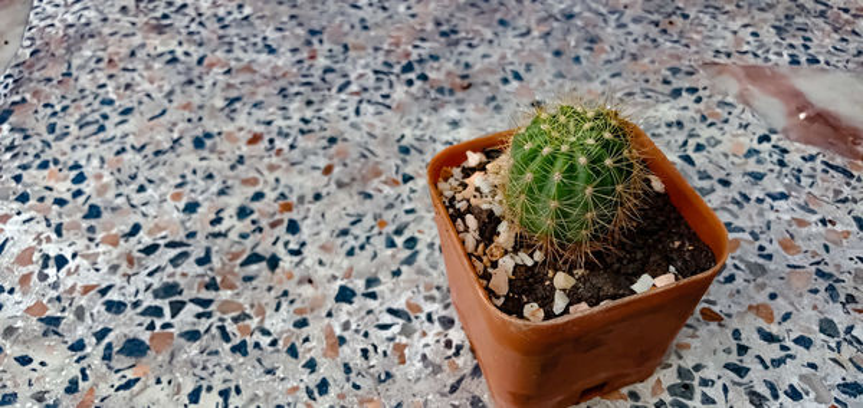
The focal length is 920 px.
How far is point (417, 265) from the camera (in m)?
0.317
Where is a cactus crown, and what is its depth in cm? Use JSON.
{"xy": [573, 177], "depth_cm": 22.8}
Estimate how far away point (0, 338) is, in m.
0.302
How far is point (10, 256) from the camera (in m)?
0.326
